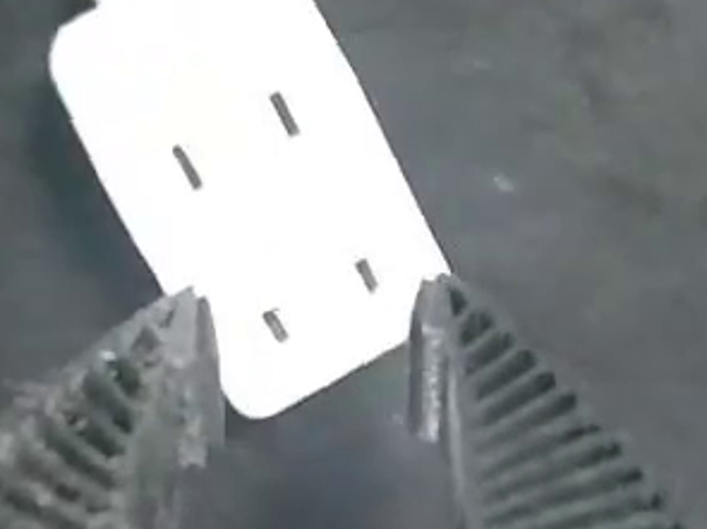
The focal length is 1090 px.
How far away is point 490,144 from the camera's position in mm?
144

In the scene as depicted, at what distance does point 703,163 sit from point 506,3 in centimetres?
3.7

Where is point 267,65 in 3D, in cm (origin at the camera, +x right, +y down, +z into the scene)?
(-1.0, -2.3, 12.5)

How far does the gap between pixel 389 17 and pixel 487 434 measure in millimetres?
56

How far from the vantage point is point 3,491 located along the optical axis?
9.7cm

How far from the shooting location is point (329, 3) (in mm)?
134

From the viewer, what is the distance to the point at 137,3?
12.1 cm

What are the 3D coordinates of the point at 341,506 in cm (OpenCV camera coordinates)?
(-0.2, 3.3, 15.1)

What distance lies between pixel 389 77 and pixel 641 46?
0.04m

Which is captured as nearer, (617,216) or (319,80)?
(319,80)

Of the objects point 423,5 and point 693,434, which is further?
point 693,434

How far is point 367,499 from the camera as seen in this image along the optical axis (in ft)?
0.50

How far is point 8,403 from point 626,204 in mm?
86

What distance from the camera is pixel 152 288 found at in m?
0.14

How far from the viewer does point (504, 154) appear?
144 millimetres

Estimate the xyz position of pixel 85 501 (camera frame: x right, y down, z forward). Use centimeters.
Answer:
(-2.4, 2.1, 9.8)

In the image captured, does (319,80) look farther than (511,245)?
No

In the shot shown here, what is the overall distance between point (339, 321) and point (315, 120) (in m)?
0.02

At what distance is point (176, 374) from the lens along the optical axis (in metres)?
0.12

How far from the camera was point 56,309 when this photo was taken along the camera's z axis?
135 millimetres
